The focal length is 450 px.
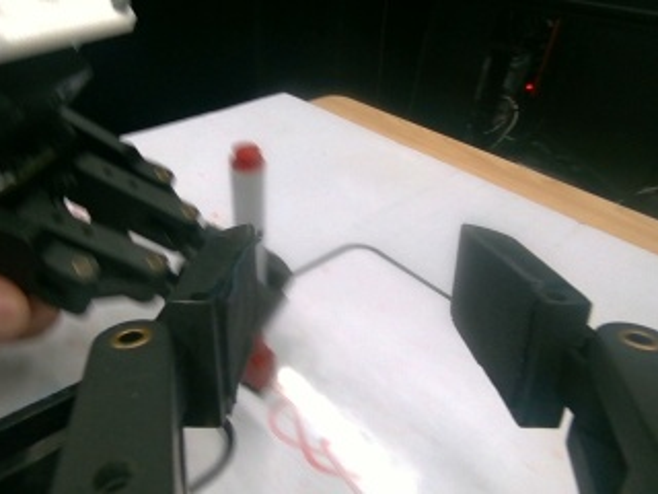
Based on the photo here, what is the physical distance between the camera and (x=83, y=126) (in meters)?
0.173

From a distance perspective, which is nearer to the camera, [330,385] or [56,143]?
[56,143]

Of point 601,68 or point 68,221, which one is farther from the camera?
point 601,68

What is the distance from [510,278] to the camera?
0.081 meters

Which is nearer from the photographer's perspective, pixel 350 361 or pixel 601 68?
pixel 350 361

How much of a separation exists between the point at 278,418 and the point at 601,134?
1708mm

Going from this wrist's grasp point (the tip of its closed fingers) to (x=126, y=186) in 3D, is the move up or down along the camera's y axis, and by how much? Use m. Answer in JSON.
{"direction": "up", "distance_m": 0.030}

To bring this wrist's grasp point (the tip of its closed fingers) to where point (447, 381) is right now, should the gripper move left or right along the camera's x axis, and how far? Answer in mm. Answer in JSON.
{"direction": "right", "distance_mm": 56}

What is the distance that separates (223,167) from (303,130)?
0.117m

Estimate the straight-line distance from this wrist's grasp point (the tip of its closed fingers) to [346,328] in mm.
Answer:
158

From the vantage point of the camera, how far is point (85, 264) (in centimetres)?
13.6

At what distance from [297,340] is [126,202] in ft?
0.410

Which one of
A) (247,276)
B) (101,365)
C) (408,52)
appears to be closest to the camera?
(101,365)

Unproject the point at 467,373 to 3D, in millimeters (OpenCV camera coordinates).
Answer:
(75, 69, 244)

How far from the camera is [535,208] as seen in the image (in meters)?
0.394

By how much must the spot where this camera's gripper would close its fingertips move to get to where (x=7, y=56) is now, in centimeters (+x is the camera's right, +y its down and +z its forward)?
(-9.0, -5.6, 0.0)

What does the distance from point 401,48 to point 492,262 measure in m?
1.536

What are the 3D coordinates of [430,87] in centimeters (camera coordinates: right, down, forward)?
(35.2, -55.3, 155.4)

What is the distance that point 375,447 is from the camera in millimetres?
208

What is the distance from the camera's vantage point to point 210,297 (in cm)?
7.1

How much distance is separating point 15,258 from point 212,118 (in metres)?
0.415

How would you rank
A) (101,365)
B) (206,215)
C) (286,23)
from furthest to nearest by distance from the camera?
(286,23) → (206,215) → (101,365)

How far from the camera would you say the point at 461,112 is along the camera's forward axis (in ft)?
5.425

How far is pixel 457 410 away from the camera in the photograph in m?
0.225

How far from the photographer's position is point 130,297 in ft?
0.488

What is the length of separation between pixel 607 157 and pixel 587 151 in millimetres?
79

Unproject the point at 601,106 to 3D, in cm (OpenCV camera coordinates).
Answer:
(92.3, -47.8, 152.3)
